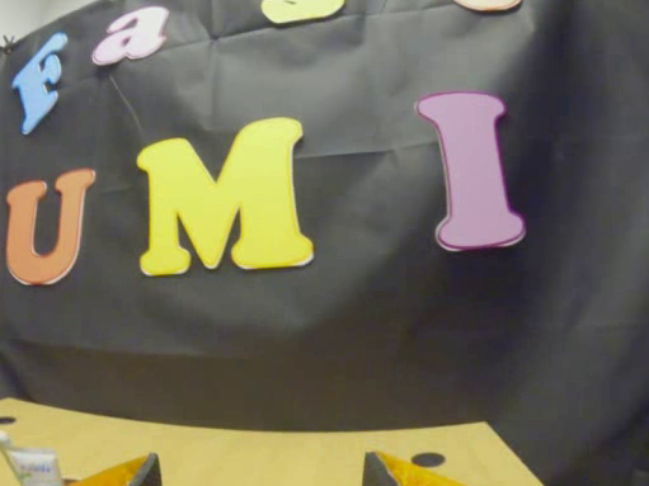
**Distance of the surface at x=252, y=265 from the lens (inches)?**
29

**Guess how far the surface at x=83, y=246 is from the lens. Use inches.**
32

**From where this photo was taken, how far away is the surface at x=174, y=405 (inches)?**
28

